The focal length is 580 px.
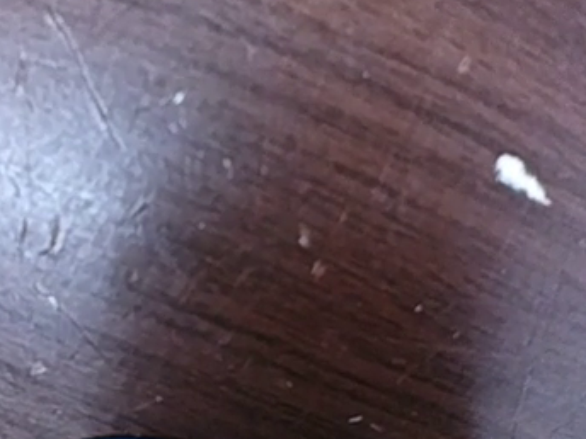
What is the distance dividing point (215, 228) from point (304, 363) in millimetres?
22

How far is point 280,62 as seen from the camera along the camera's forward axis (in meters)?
0.062

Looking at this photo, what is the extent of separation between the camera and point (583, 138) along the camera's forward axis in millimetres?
64

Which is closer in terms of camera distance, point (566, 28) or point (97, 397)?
point (566, 28)

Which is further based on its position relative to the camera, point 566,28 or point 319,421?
point 319,421

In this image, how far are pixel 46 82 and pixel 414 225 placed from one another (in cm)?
4.7

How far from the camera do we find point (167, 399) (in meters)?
0.079

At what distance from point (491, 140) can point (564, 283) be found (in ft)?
0.075

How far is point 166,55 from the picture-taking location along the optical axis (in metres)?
0.062

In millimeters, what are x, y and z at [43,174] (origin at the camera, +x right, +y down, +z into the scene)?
(-31, -6, 67)

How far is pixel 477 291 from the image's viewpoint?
2.83 inches

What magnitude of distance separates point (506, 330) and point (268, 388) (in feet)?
0.111

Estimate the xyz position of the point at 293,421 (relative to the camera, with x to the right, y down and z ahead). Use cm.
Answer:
(0.0, 2.9, 8.0)

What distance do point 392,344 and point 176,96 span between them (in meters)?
0.042

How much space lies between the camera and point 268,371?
77 mm

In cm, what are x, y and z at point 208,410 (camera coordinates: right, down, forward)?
(-1.2, 2.8, 8.0)

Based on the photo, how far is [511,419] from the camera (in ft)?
0.261

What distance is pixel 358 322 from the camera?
0.074 meters

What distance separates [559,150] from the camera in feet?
0.212
